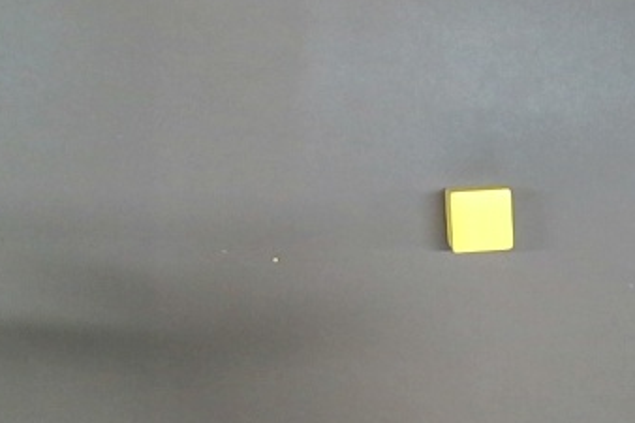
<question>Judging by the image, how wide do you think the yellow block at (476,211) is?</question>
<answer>51 millimeters</answer>
